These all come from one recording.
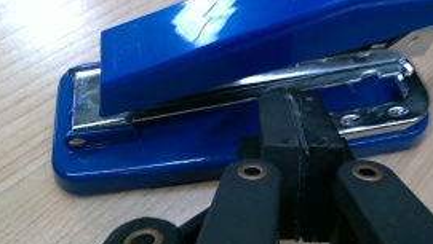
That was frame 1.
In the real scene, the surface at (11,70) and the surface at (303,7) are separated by 120 mm, point to point.
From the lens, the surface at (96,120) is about 111 mm away.
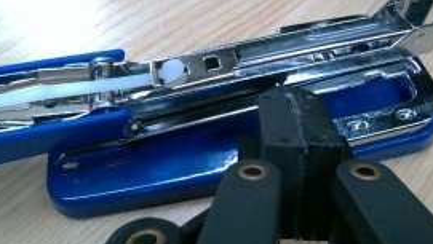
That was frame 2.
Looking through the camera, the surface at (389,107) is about 109 mm away.
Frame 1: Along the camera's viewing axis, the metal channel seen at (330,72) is 115 mm out.
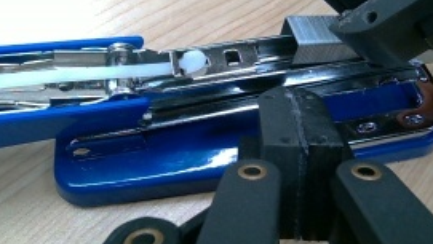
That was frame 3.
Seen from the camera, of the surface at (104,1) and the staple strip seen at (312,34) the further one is the surface at (104,1).
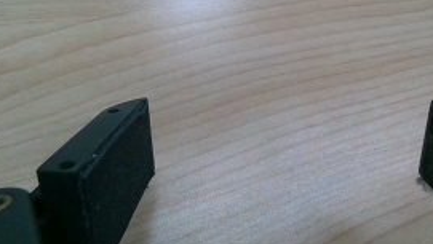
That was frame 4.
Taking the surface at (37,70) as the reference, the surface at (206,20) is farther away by 24 mm.
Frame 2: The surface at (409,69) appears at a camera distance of 114 mm.
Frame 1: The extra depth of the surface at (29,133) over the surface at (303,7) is 43 mm.
